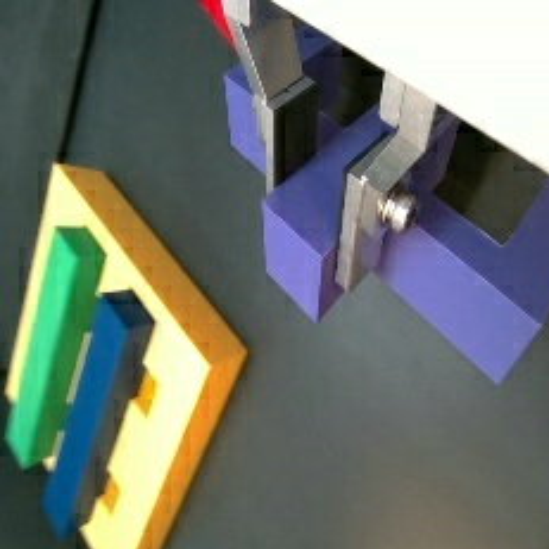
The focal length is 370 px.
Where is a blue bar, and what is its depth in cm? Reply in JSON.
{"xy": [112, 371], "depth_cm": 29.9}
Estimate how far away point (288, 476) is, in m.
0.325
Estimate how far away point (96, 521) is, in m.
0.376
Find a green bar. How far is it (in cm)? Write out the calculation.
Position in the image: (65, 314)
Opposite edges: (30, 342), (76, 353)
Span in pixels = √((76 − 30)² + (353 − 342)²) = 47 px
Actual span ≈ 4.3 cm
Depth = focal length × actual span ÷ span in pixels = 370 × 4.3 ÷ 47 = 33.9 cm
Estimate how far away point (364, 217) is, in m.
0.124
